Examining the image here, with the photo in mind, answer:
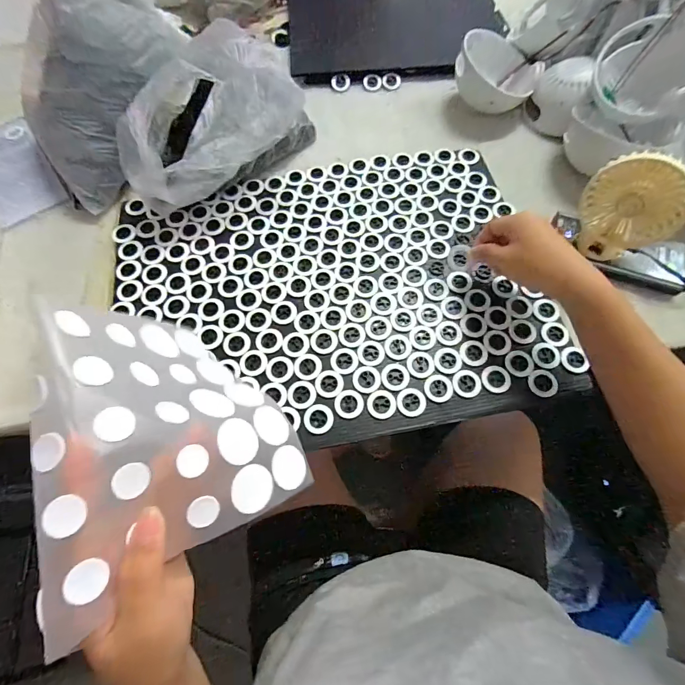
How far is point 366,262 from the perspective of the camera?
0.45 meters

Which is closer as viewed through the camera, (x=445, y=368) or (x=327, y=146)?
(x=445, y=368)

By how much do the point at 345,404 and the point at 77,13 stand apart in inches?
19.42

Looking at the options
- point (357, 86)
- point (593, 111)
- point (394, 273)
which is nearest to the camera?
point (394, 273)

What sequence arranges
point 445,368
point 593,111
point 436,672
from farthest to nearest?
point 593,111
point 445,368
point 436,672

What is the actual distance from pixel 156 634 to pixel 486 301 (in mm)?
392

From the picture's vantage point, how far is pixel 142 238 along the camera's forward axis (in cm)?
46.0

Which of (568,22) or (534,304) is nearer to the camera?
(534,304)

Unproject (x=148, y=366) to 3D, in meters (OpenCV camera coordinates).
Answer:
(-0.120, 0.015, 0.234)

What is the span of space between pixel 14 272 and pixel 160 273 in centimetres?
18.8

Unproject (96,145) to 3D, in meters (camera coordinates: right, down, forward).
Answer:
(-0.306, -0.244, 0.470)

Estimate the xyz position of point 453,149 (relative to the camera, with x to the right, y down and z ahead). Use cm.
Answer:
(15.5, -27.1, 53.0)

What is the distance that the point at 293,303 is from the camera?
1.390ft

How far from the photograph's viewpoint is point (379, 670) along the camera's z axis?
0.854 ft

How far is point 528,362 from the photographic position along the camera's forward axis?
1.290 feet

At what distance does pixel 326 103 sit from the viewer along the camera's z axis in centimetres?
57.3

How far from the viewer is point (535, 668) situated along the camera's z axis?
235mm

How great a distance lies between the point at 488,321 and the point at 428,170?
0.23 metres

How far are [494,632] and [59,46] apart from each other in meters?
0.68

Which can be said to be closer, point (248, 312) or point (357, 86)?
point (248, 312)

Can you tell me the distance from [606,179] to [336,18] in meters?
0.57

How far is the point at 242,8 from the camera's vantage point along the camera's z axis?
2.207 feet

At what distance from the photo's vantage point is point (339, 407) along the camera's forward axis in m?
0.38
